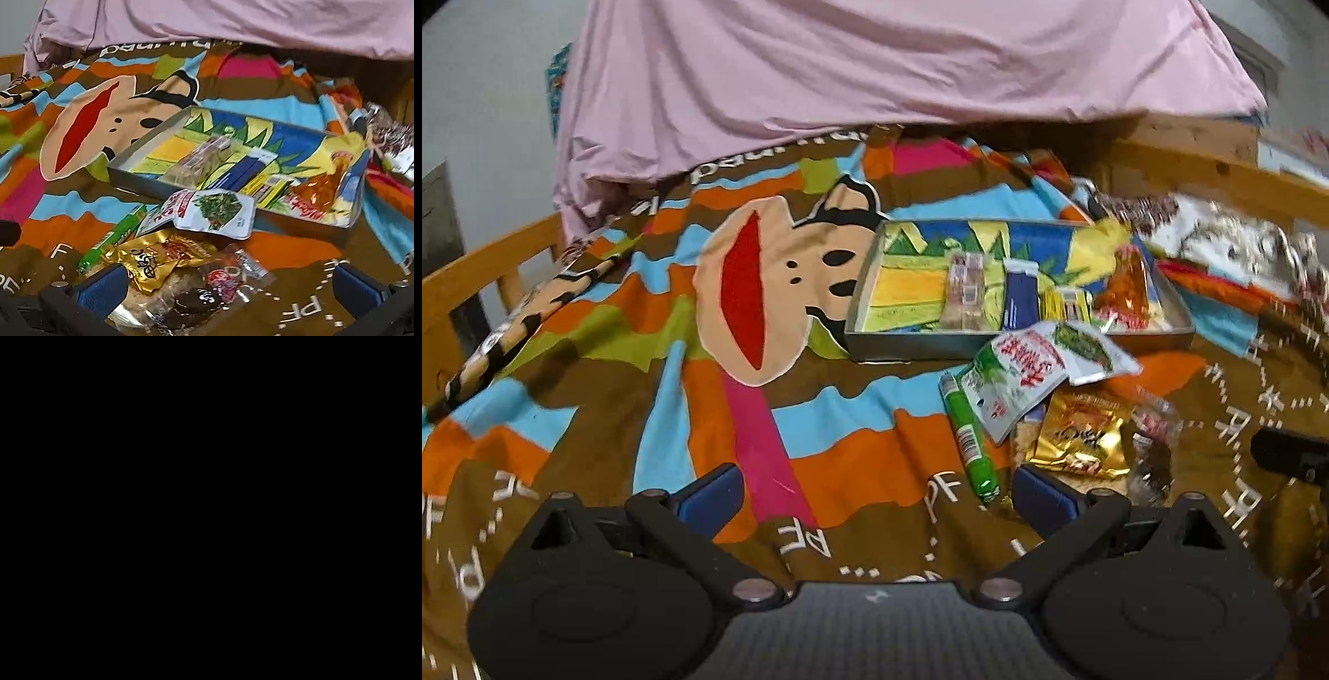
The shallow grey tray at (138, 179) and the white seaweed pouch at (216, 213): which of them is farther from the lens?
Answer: shallow grey tray
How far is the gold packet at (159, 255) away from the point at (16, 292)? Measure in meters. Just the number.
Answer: 0.137
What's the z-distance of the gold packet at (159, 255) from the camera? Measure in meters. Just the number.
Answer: 0.271
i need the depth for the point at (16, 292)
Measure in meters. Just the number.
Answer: 0.222
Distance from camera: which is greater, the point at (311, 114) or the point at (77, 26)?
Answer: point at (77, 26)
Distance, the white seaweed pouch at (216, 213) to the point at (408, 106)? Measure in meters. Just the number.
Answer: 0.663
